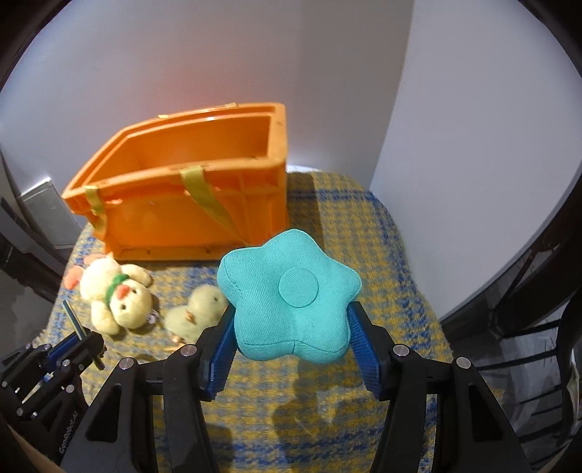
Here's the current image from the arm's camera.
The surface at (411, 320): less than 40 centimetres from camera? (yes/no) Answer: yes
The surface at (451, 283): less than 40 centimetres from camera? (yes/no) Answer: yes
The surface at (382, 199): less than 80 centimetres from camera? (yes/no) Answer: yes
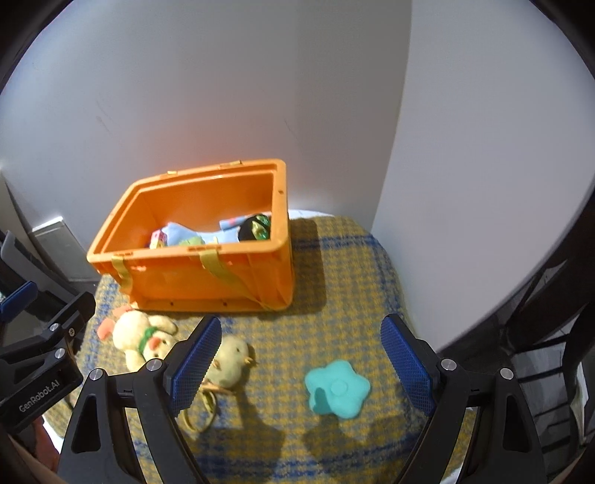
The surface at (185, 429): less than 10 centimetres from camera? (yes/no) Answer: no
The surface at (311, 437): less than 50 centimetres from camera? (yes/no) Answer: yes
The surface at (306, 341): less than 60 centimetres from camera? (yes/no) Answer: yes
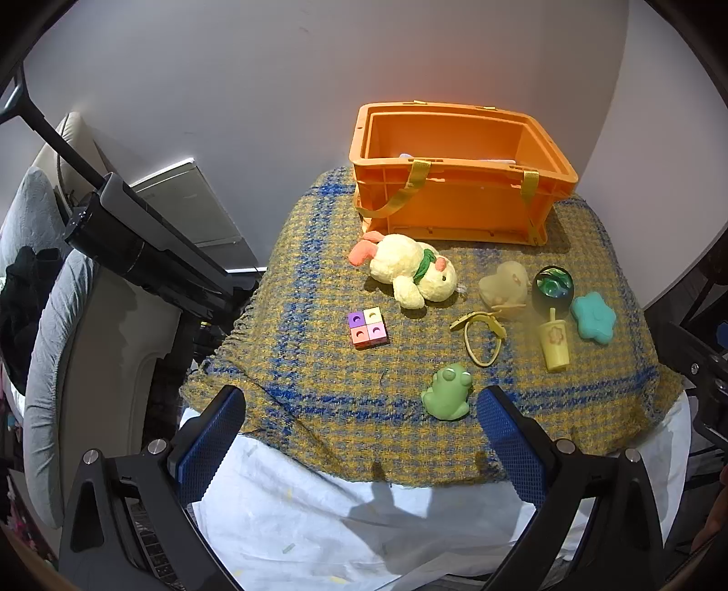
The surface at (287, 516): less than 17 centimetres from camera? (yes/no) Answer: no
The surface at (456, 302): less than 10 centimetres from camera? (yes/no) Answer: no
The surface at (336, 309): less than 50 centimetres from camera? (yes/no) Answer: yes
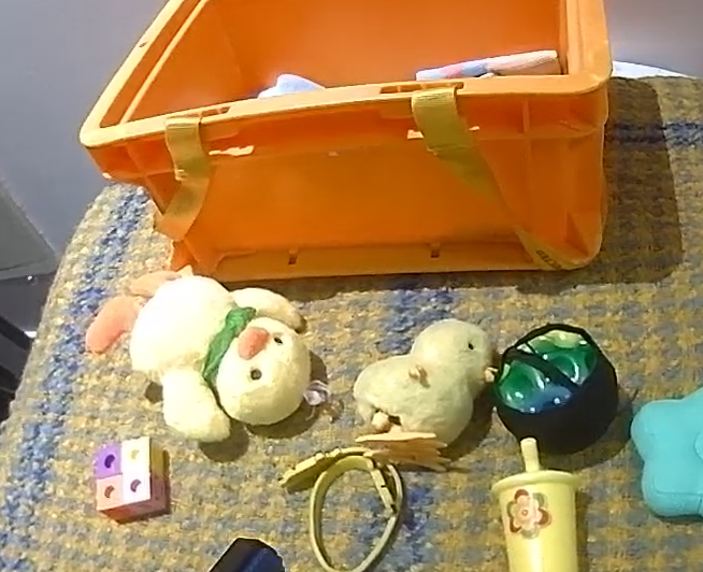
The surface at (628, 180): less than 80 centimetres from camera? (yes/no) Answer: yes
The surface at (371, 503): less than 50 centimetres from camera? (yes/no) Answer: yes
The surface at (297, 202): less than 10 centimetres from camera? (yes/no) Answer: no
